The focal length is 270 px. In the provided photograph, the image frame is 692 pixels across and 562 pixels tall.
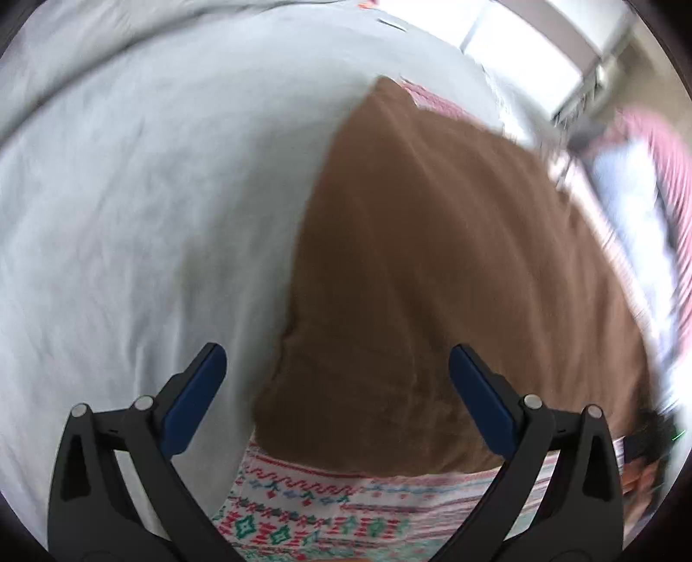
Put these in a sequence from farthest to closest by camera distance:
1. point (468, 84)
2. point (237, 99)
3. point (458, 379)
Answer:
point (468, 84)
point (237, 99)
point (458, 379)

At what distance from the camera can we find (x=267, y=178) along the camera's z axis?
17.8 cm

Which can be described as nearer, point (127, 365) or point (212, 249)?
point (127, 365)

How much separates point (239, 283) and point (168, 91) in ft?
0.715

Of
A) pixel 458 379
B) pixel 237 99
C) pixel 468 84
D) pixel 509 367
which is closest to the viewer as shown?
pixel 458 379

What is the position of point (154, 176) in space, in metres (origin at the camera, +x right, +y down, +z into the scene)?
(-0.132, -0.075, 0.150)

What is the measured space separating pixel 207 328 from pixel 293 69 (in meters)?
0.291

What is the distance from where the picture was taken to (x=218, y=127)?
7.18 inches

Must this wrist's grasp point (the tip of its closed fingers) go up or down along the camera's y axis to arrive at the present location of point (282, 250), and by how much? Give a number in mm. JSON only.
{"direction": "up", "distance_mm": 52}

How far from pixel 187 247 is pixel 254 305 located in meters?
0.057

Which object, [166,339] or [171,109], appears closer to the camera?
[166,339]

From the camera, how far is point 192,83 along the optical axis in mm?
183

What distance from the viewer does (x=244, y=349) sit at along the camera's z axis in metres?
0.130

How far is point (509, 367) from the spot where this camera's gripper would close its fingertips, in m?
0.111

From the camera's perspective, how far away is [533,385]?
13.4 centimetres

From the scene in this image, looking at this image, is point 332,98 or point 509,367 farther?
point 332,98

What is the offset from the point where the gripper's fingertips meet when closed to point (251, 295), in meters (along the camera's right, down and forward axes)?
(-0.046, -0.026, 0.011)

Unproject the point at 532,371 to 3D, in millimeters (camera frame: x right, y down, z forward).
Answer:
(132, 62, 136)

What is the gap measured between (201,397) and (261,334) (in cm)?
5.5

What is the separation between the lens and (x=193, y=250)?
0.468 feet

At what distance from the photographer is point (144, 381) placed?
0.107m

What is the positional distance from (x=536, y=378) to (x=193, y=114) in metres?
0.342

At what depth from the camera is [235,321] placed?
13.4 cm

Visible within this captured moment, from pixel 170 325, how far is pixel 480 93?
70.0 cm

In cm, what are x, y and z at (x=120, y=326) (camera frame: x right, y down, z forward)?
(-12.2, 2.6, 11.3)

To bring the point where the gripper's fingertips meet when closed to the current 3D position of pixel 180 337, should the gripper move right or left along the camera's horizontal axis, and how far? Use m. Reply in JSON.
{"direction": "left", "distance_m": 0.084}

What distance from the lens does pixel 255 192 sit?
0.171 meters
